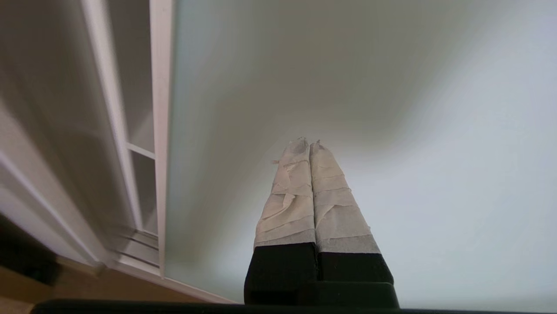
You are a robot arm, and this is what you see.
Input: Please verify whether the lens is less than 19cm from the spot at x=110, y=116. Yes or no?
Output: no
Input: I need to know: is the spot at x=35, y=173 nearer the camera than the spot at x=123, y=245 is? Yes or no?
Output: yes
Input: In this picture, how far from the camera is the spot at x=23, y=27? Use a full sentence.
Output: The spot at x=23, y=27 sits 19.9cm from the camera.
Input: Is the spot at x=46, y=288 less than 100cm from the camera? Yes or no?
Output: yes
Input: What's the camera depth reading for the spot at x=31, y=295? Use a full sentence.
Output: The camera depth at the spot at x=31, y=295 is 64.7cm.
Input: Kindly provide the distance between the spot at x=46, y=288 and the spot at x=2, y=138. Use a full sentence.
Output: The direct distance between the spot at x=46, y=288 and the spot at x=2, y=138 works out to 68.6cm.
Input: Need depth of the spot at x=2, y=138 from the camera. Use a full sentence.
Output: The depth of the spot at x=2, y=138 is 23.6cm.
